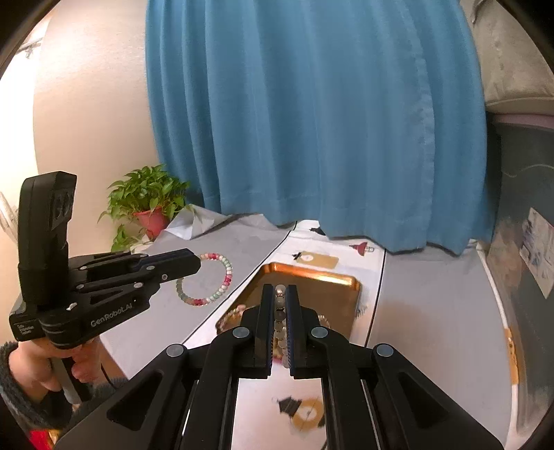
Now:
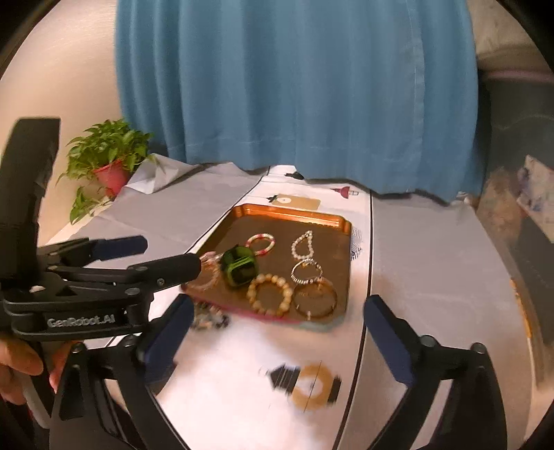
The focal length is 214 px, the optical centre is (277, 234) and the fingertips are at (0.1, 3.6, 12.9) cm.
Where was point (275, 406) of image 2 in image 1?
[279, 425]
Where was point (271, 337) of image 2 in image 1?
[284, 376]
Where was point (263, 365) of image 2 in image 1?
[274, 395]
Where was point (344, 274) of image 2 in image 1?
[347, 328]
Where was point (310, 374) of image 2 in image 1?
[308, 404]
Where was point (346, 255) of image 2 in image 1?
[352, 313]
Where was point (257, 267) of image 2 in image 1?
[278, 320]
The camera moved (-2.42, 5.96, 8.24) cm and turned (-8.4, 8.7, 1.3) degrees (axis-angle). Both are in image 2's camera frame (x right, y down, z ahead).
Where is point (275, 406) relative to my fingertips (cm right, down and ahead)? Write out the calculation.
In image 1: (279, 425)
Lens distortion: too large to triangulate
Depth by eye: about 17.1 cm
Right of the camera: about -0.2 cm
Down from the camera: about 18.1 cm
Offset = (right, down, depth) - fingertips = (-0.2, 18.1, 17.1) - (0.1, 3.6, 12.9) = (-0.3, 14.5, 4.2) cm
If I closed now, would that point be between the fingertips? no
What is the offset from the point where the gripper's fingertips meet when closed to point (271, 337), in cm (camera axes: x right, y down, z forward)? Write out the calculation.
In image 1: (284, 376)
Lens distortion: too large to triangulate
Depth by eye: about 24.2 cm
Right of the camera: about -0.7 cm
Down from the camera: about 12.7 cm
Offset = (right, down, depth) - fingertips = (-0.7, 12.7, 24.2) - (0.1, 3.6, 12.9) = (-0.8, 9.1, 11.3) cm
If I closed now, would that point be between the fingertips? no
